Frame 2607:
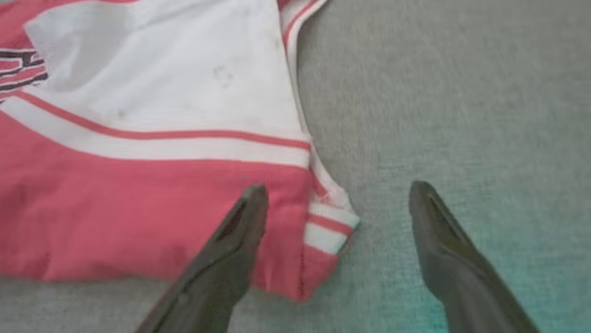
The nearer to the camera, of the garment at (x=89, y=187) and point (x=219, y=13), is the garment at (x=89, y=187).
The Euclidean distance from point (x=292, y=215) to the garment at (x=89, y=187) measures 0.080 m.
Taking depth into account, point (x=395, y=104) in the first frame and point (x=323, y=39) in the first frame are 0.056 m apart.
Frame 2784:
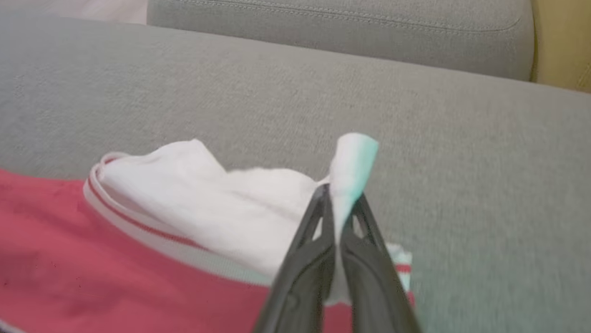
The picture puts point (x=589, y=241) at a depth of 0.162 m.
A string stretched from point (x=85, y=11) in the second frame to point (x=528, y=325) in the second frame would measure 1.513 m.
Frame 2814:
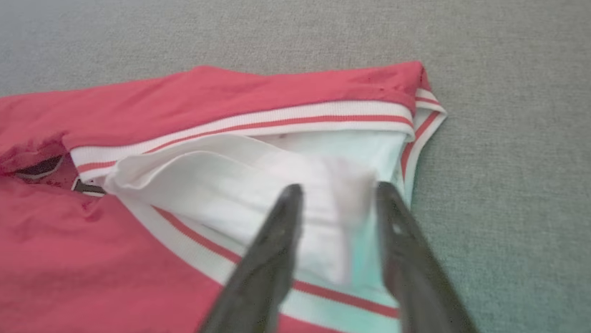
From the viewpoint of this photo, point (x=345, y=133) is 0.174 m away.
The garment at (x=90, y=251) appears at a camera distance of 0.173 m.
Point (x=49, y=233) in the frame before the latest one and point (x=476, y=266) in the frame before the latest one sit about 0.209 m from each other.
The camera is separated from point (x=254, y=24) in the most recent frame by 0.265 m.
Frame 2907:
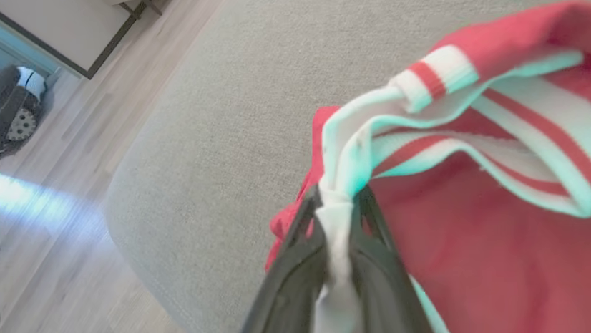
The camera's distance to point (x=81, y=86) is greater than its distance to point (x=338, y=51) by 2.175 m.
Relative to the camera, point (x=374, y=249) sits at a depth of 0.076 m.
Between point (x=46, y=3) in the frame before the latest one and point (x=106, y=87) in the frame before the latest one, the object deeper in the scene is point (x=46, y=3) in the frame before the latest one.
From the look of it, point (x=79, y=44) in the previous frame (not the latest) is 0.304 m from the camera.
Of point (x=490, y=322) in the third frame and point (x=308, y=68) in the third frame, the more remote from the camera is point (x=308, y=68) in the third frame.
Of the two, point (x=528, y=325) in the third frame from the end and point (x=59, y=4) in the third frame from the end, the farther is point (x=59, y=4) in the third frame from the end.
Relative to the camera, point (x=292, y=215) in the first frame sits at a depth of 0.118 m.
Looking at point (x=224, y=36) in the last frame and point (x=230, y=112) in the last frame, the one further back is point (x=224, y=36) in the last frame.
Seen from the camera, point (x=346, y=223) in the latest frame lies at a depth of 0.086 m.
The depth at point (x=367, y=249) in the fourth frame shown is 0.076 m.
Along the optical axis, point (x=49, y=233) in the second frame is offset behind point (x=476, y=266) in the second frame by 0.025 m.
